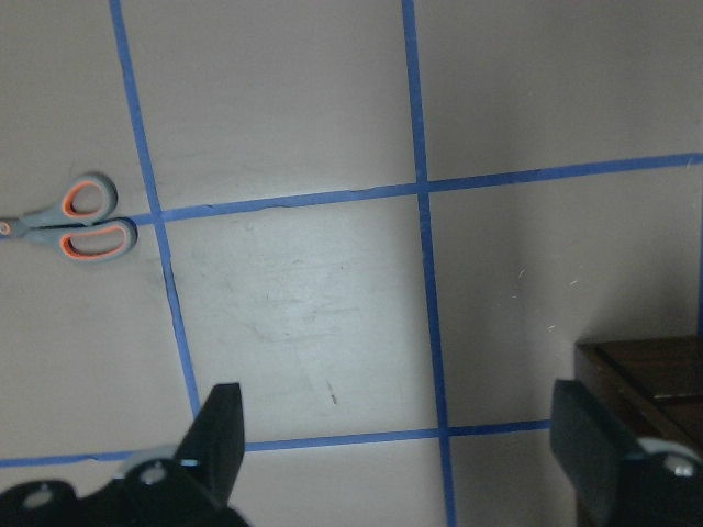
Of the cabinet at pixel x=649, y=384 and the surface at x=156, y=503, the more remote from the camera is the cabinet at pixel x=649, y=384.
The surface at x=98, y=211 is at a depth of 45cm.
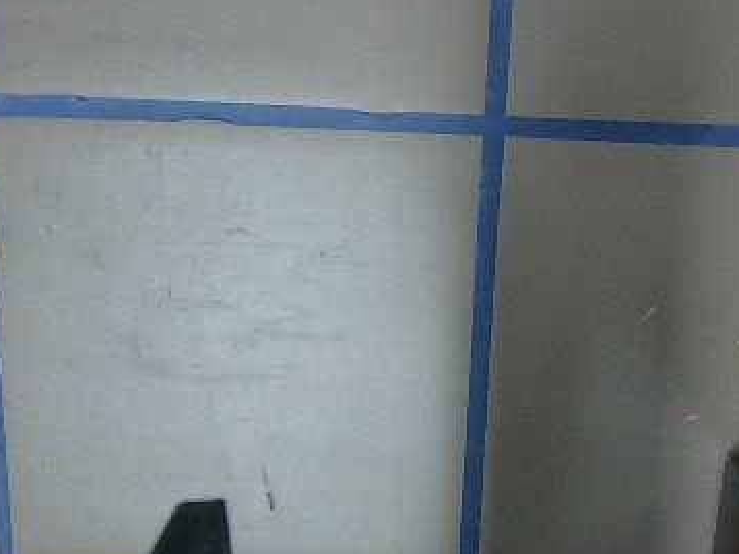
The surface at x=240, y=139 is at a depth of 45cm.
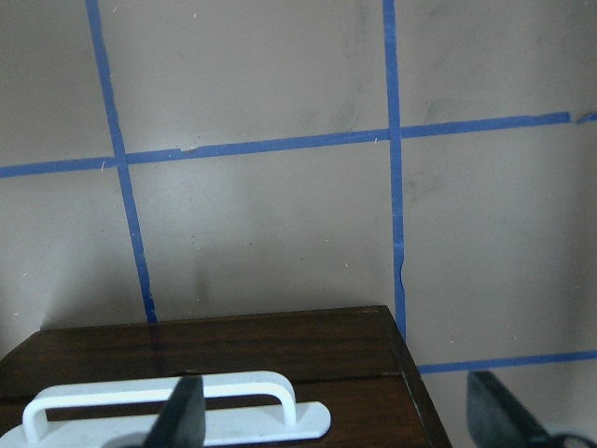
The surface at x=247, y=139 is at a depth of 38cm.
